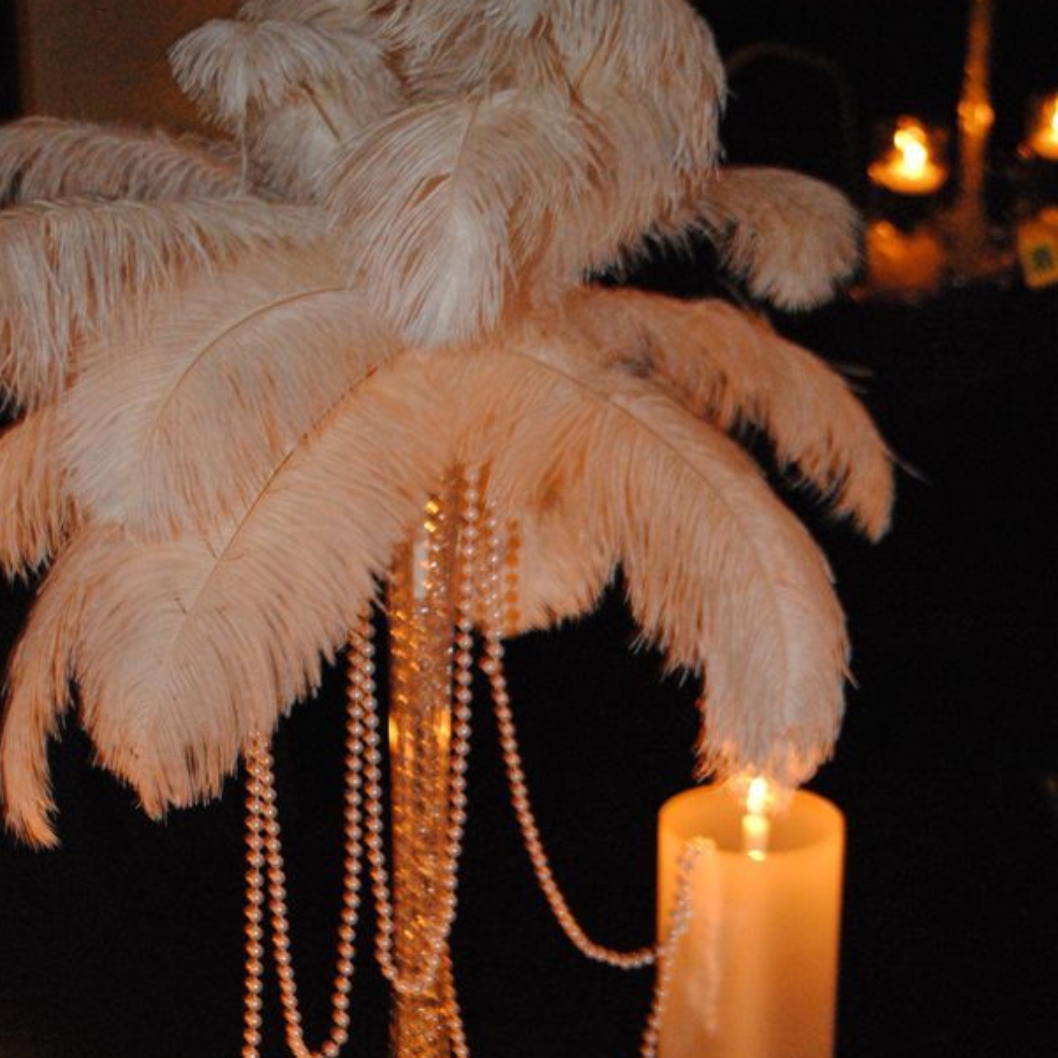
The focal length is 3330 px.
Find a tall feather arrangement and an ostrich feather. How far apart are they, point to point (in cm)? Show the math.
Tall feather arrangement: pixel (374, 330), depth ≈ 173.5 cm
Ostrich feather: pixel (219, 609), depth ≈ 174.2 cm
Difference in the image plane ≈ 16.7 cm
Depth difference = 174.2 - 173.5 = 0.7 cm
Straight-line distance = sqrt(difference in the image plane^2 + depth difference^2) = sqrt(16.7^2 + 0.7^2) = 16.7 cm
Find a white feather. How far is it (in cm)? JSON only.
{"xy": [14, 312], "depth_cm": 172.8}
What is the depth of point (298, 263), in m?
1.75
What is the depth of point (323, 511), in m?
1.74
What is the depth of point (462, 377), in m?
1.75
